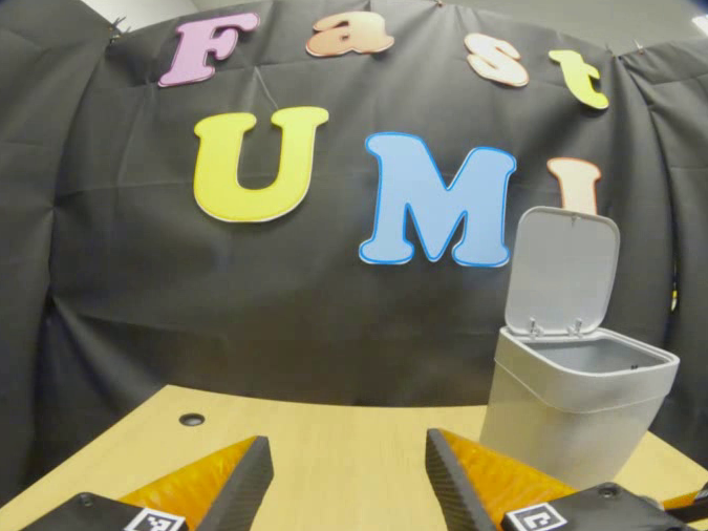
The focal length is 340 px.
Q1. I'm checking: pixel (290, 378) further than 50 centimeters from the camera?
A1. yes

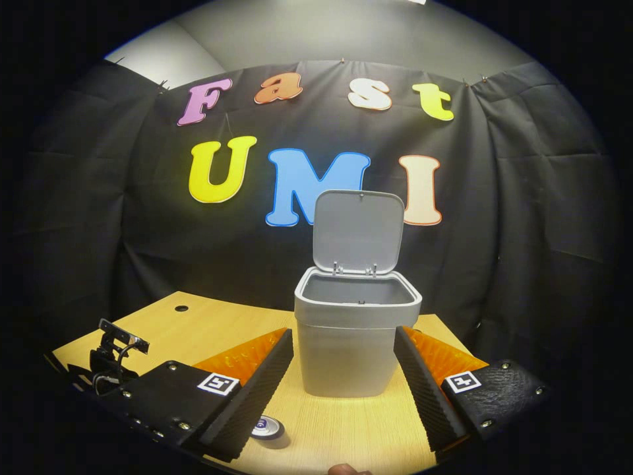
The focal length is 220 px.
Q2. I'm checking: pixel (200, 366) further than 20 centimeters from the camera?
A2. no

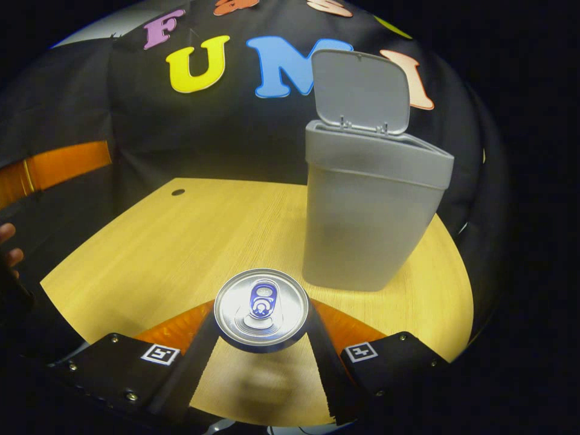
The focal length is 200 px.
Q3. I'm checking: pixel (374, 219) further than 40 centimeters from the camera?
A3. no

